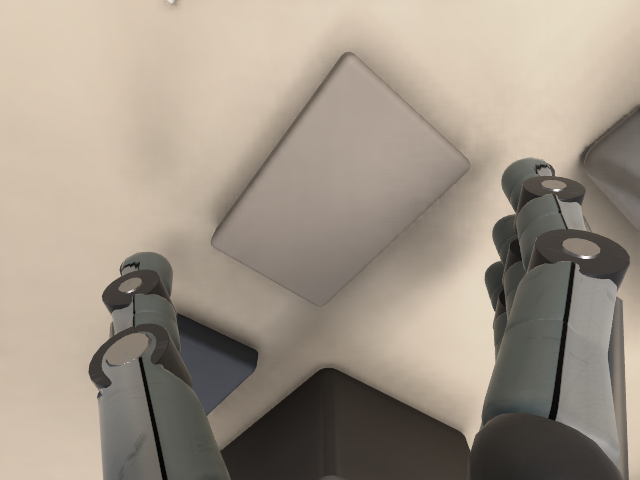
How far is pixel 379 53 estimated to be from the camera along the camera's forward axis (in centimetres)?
11.8

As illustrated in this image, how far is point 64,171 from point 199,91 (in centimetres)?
6.6

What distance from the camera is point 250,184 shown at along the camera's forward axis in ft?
0.43

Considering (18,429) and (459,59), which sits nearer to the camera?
(459,59)

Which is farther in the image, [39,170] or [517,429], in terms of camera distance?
[39,170]

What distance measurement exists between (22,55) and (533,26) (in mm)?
169

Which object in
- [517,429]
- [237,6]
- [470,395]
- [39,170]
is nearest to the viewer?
[517,429]

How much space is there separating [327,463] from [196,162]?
145mm

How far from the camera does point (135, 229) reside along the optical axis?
154mm

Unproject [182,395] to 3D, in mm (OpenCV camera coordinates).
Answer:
(-29, 32, 73)

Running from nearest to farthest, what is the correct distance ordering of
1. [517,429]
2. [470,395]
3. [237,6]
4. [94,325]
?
[517,429], [237,6], [94,325], [470,395]

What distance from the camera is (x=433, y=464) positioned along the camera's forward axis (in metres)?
0.20

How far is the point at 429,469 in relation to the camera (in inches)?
7.75

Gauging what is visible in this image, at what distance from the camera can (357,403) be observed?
19.6 cm

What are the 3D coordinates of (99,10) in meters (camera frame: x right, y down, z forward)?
(-0.070, -0.072, 0.110)

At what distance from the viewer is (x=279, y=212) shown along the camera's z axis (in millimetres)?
134

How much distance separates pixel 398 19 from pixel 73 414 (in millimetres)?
291

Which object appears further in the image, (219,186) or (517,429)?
(219,186)

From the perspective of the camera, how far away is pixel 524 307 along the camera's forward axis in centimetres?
5.8

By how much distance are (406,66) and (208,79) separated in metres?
0.07

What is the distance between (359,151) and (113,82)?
8.9 cm

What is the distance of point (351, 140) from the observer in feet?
0.39

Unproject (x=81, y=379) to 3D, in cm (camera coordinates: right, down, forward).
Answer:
(-14.4, 8.4, 21.1)
